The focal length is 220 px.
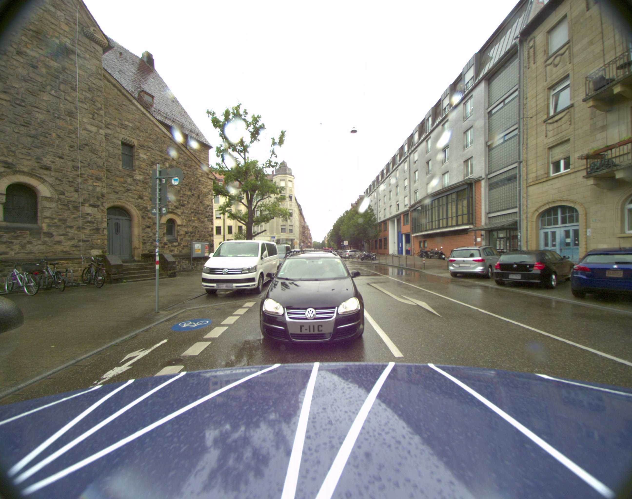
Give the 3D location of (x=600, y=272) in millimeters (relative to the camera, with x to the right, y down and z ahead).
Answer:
(7702, 549, 6032)

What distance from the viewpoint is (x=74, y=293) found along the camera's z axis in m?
7.94

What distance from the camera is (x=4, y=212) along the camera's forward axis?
302 inches

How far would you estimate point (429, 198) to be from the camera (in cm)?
2549

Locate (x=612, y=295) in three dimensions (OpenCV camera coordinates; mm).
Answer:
(7791, 1153, 5860)

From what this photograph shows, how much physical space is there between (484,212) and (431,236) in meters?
8.94

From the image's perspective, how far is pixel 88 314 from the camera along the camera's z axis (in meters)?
5.70

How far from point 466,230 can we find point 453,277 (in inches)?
458

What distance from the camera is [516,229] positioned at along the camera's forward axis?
1622cm

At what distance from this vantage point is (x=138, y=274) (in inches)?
409

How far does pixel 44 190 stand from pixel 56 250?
7.37ft

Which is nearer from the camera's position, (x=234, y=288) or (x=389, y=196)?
(x=234, y=288)

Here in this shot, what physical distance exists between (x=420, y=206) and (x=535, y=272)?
21.9 metres

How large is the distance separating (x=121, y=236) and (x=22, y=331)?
8.38 m

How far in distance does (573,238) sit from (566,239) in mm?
428

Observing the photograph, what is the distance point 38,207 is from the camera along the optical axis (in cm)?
821

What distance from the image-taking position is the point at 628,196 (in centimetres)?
979

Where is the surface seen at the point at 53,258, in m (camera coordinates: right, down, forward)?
(-10.03, 0.24, 8.45)

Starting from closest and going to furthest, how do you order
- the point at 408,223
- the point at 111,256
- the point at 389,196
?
1. the point at 111,256
2. the point at 408,223
3. the point at 389,196

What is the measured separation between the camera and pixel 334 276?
620 cm

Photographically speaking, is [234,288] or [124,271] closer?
[234,288]

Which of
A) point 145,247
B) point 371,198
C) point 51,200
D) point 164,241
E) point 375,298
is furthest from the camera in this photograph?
point 371,198

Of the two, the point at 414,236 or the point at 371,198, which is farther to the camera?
the point at 371,198
